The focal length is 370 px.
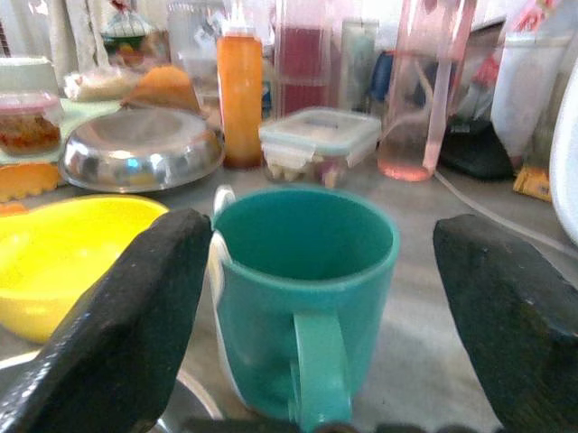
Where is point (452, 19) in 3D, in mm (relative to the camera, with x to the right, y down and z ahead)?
(168, -195, 373)

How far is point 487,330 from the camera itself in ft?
0.239

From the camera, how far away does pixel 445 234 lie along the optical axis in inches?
3.58

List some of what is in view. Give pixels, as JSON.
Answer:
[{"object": "mug", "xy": [302, 261]}]

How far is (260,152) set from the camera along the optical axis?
0.459m

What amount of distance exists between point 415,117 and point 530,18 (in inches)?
7.51

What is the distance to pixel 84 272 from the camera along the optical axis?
0.787 ft

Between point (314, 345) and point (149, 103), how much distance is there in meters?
0.487

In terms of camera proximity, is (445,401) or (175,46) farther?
(175,46)

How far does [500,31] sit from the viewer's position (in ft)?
1.441

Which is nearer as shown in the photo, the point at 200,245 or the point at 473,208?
the point at 200,245

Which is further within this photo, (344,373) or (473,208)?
(473,208)

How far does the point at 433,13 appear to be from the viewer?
1.235ft

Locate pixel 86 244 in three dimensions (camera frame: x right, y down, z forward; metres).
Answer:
(-0.138, 0.024, 0.250)

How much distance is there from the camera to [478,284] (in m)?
0.075

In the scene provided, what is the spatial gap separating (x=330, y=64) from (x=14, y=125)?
41.3cm

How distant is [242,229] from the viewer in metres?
0.177

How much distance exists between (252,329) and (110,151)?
28.8cm
